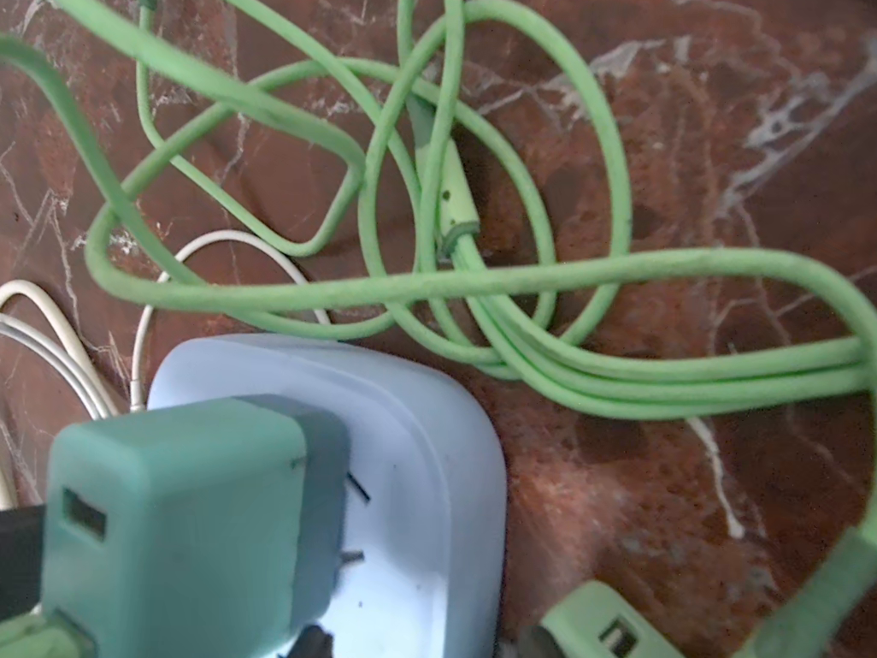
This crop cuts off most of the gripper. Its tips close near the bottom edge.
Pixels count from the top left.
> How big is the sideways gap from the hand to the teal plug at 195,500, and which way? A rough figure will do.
3cm to the left
